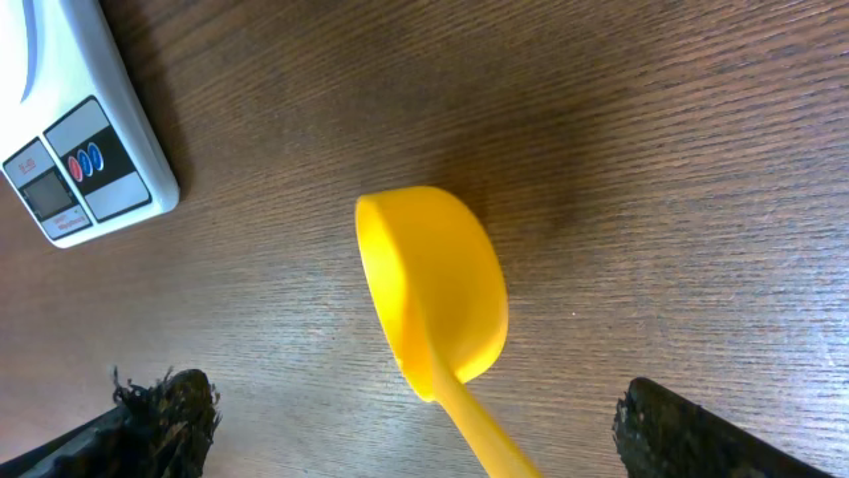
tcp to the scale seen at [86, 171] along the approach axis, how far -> 157 mm
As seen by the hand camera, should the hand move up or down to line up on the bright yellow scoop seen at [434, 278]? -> up
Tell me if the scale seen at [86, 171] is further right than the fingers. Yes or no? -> no
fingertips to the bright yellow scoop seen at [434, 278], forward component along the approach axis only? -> 30 mm
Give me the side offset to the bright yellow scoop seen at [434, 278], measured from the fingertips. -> 4 mm to the right
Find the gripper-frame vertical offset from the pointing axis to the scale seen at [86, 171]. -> 7 mm up
